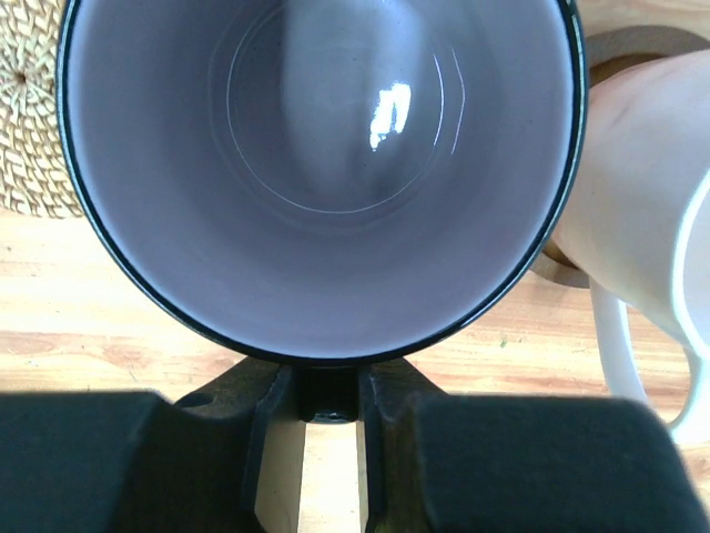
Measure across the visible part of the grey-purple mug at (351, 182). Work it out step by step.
True size ≈ 8.8 cm
Edge pixels: (74, 182), (571, 182)
Apparent size = 571 - 74 = 497 px
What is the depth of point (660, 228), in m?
0.106
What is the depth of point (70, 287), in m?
0.197
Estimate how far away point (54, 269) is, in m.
0.193
